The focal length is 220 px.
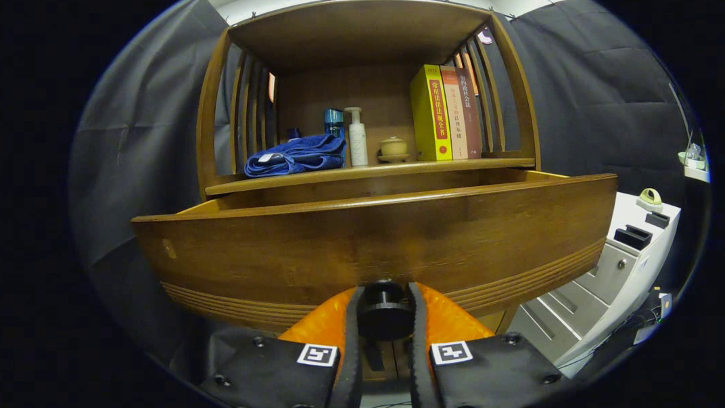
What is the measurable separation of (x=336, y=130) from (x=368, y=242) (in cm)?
51.3

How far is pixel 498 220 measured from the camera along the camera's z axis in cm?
14.4

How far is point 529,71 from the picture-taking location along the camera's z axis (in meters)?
0.842

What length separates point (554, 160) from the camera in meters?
0.938

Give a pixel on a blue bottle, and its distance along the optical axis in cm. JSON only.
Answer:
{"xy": [333, 122], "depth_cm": 57.2}

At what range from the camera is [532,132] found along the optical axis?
27.3cm

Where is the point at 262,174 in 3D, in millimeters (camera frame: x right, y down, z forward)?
(-207, -68, 418)

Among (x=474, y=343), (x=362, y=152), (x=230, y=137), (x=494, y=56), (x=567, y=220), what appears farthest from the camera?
(x=494, y=56)

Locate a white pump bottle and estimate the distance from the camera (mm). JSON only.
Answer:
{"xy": [357, 137], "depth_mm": 600}

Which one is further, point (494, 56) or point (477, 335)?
point (494, 56)

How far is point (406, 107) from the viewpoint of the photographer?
0.622m

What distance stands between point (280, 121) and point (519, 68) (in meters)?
0.681

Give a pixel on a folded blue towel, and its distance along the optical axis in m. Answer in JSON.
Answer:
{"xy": [297, 156], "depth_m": 0.387}

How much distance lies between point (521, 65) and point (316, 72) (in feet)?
2.022

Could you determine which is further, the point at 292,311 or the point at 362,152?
the point at 362,152

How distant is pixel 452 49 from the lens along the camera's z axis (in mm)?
459

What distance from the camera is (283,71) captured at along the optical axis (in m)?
0.577

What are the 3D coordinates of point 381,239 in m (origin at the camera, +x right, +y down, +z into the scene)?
(0.012, 0.028, 0.149)

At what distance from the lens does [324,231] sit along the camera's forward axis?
148 mm

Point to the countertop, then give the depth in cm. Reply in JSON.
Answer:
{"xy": [476, 165], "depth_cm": 28.9}

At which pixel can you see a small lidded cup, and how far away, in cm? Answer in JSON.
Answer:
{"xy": [393, 148], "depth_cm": 56.8}

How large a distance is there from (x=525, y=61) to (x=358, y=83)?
4.086 feet

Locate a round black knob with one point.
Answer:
(384, 312)
